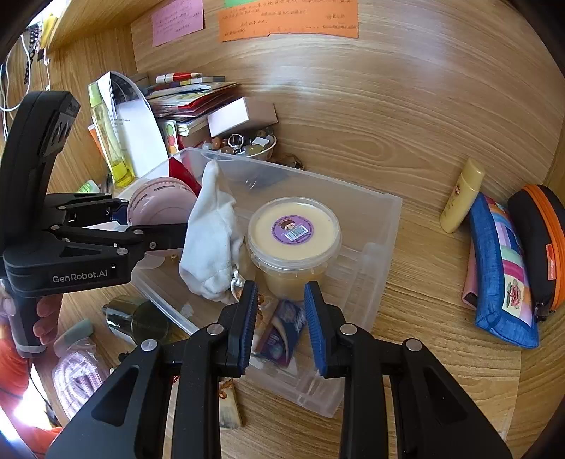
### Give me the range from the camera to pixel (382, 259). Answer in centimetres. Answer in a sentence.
The depth of pixel (382, 259) is 12 centimetres.

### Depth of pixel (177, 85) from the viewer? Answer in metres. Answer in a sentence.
Pixel (177, 85) sits 0.26 metres from the camera.

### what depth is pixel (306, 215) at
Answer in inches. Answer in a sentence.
The camera is separated from pixel (306, 215) by 6 inches.

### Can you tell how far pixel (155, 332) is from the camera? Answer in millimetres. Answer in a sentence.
From the viewpoint of this photo, pixel (155, 332) is 133 millimetres away.

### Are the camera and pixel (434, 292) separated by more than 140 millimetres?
yes

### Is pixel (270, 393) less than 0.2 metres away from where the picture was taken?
yes

